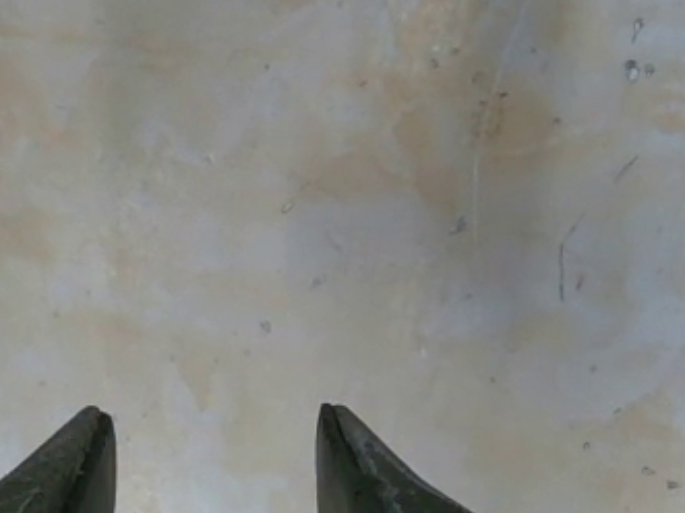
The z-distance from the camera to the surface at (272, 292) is 0.202 metres.
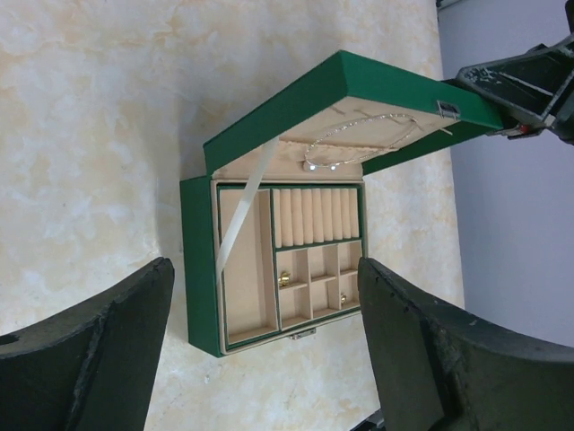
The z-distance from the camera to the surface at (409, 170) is 0.686 metres.
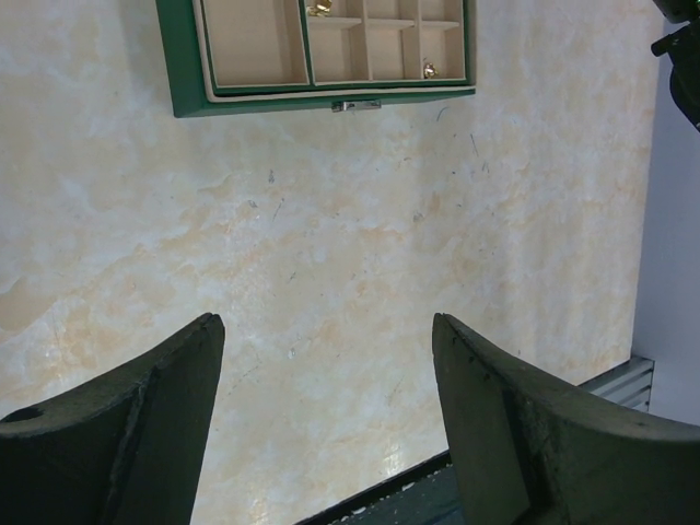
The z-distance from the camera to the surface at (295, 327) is 0.393 metres.
